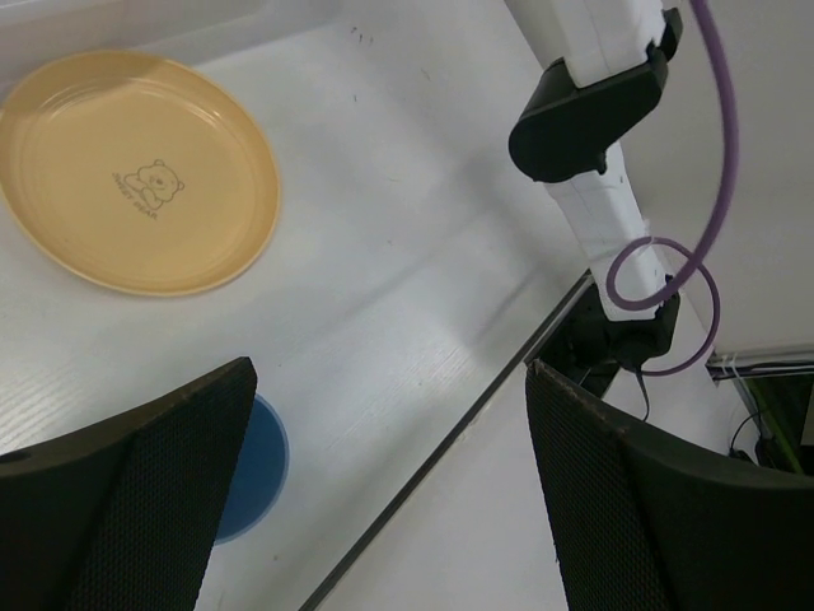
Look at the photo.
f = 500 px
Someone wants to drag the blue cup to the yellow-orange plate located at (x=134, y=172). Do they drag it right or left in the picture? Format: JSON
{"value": "left"}
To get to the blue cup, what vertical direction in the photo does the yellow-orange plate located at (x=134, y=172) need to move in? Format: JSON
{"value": "down"}
